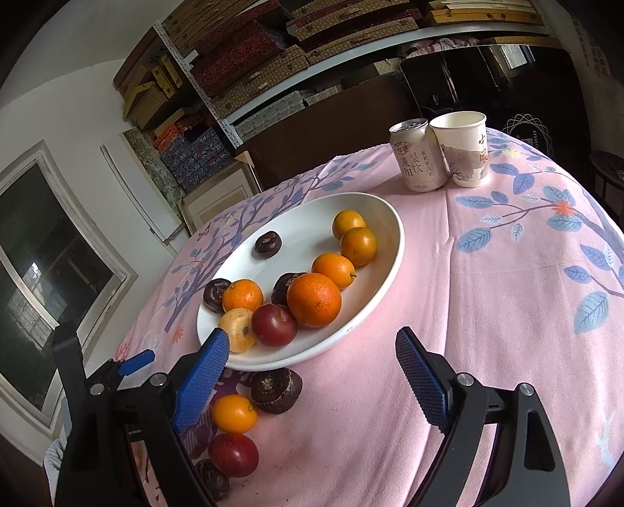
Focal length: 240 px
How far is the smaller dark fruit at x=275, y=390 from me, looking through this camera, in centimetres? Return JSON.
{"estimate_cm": 16.0}
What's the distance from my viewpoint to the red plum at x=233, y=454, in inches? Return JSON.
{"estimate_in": 4.7}
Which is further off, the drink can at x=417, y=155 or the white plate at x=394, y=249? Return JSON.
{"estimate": "drink can"}
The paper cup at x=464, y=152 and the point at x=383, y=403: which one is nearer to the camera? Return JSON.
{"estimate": "point at x=383, y=403"}
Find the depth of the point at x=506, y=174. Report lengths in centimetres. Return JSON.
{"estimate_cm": 21.5}
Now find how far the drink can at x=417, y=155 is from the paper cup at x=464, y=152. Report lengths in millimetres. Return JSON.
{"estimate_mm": 60}
